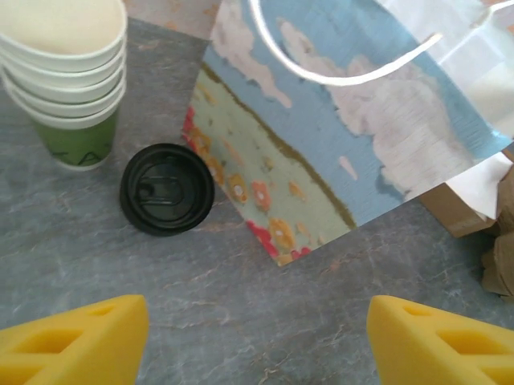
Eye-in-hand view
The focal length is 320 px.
Input: Estimate the real-world distance between the black lid seen at (166, 190) and the cup seen at (79, 142). Round it. Don't use digits.
Output: Nine centimetres.
Input: How wide does the hand have to open to take the black lid? Round it. Don't use digits.
Output: Nine centimetres.
Input: Find the distance between the cup seen at (79, 142) and the camera. Round it. Don't use digits.
Output: Twenty-eight centimetres.
Input: Camera distance of the black lid? Round it. Don't use digits.
Output: Thirty-two centimetres.
